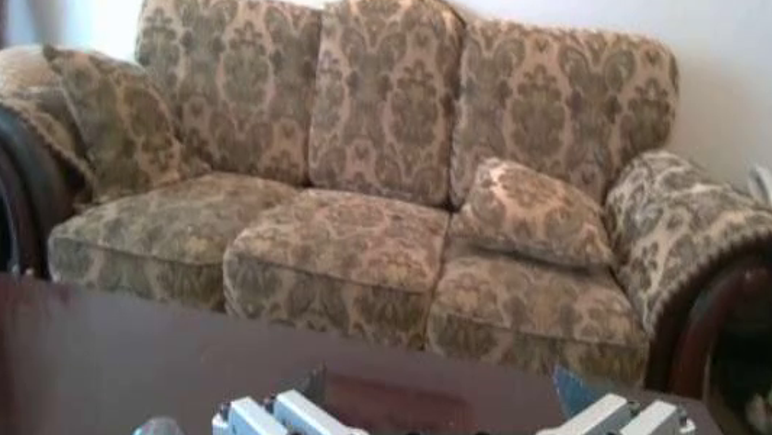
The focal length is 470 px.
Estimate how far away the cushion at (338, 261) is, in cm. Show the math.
True span ≈ 54.6 cm
Edge pixels: (234, 241), (435, 281)
Apparent span = √((435 - 234)² + (281 - 241)²) = 205 px
Depth = focal length · true span / apparent span = 470 · 54.6 / 205 = 125.2 cm
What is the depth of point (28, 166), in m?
1.34
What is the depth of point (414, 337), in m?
1.19
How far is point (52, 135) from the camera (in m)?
1.38
